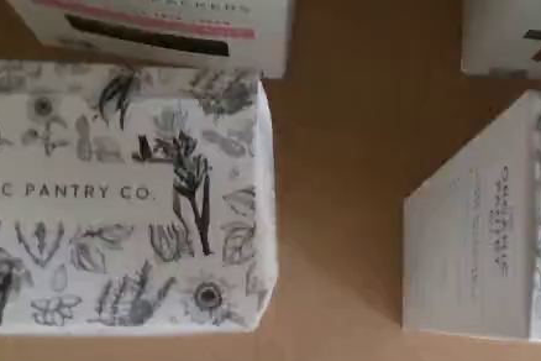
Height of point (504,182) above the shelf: 17.0 centimetres.
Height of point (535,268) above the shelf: 18.5 centimetres.
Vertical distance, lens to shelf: 36.2 centimetres.
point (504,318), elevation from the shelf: 16.2 centimetres.
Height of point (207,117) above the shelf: 18.8 centimetres.
